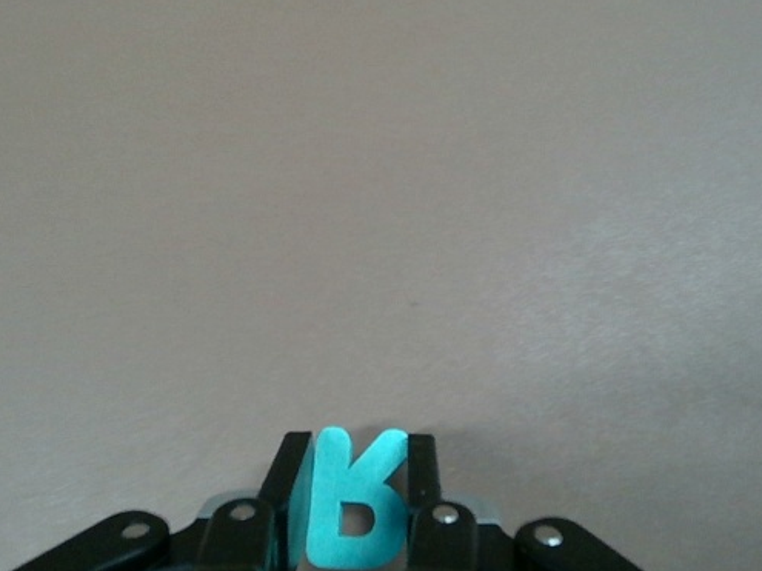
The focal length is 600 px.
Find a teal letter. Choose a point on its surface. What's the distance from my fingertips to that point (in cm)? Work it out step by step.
Where the fingertips would meet: pixel (358, 487), depth ~ 16.4 cm
Teal letter: pixel (340, 482), depth ~ 15.4 cm
Forward = object depth - fingertip depth = 15.4 - 16.4 = -1.0 cm
Right of the fingertips ~ -0.4 cm
Down from the fingertips ~ -0.5 cm
Total distance = sqrt(forward**2 + right**2 + down**2) = sqrt((-1.0)**2 + (-0.4)**2 + (-0.5)**2) = 1.2 cm
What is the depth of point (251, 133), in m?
0.211
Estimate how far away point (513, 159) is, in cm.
20.3
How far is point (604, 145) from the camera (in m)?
0.204
